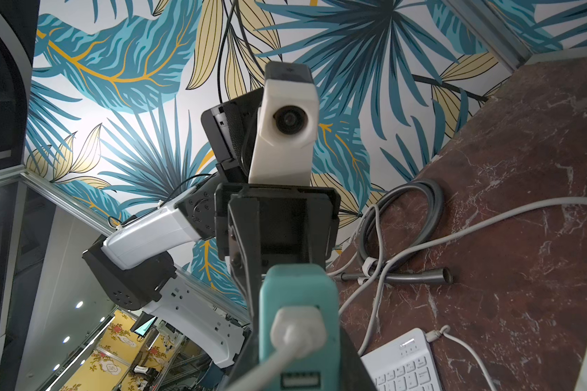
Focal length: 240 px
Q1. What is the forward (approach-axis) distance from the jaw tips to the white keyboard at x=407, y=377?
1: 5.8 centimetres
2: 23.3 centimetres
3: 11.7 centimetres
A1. 3

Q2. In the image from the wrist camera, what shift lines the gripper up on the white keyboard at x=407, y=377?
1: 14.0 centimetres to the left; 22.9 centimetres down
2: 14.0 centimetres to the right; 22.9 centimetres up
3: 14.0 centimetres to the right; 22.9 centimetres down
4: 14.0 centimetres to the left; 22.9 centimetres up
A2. 3

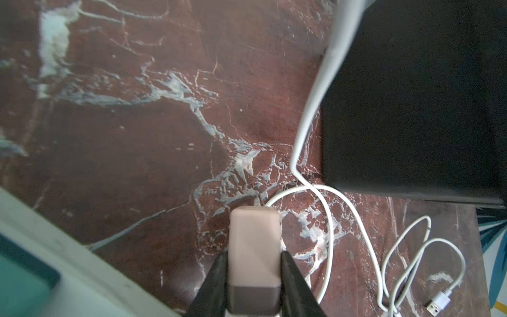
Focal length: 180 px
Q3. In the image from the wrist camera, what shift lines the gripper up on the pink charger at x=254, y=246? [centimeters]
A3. 0.1 centimetres to the right; 1.4 centimetres up

